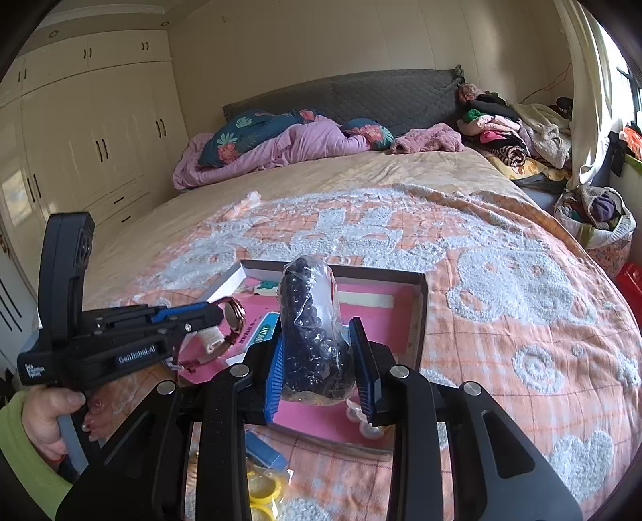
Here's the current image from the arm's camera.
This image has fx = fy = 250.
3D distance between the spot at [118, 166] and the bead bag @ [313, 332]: 2578 mm
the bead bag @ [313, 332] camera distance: 101 mm
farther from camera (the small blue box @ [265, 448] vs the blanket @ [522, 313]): The blanket
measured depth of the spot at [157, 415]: 51 mm
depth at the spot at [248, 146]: 1356 mm
